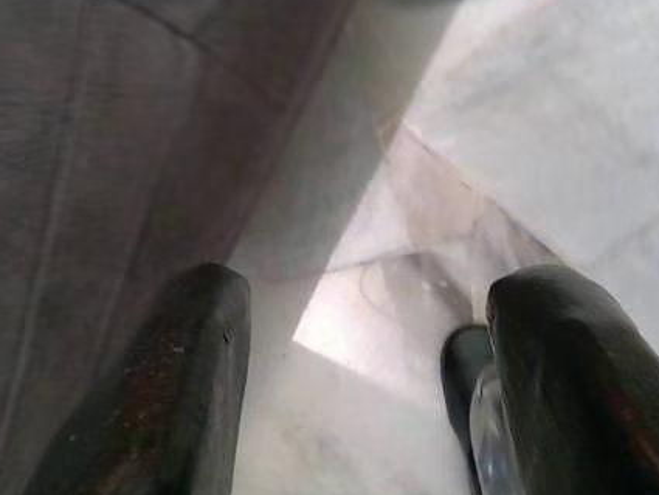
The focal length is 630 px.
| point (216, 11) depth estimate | 29 centimeters. |
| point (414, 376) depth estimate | 64 centimeters. |
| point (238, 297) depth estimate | 9 centimeters. |
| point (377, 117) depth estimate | 64 centimeters. |
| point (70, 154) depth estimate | 26 centimeters. |
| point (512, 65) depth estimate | 62 centimeters. |
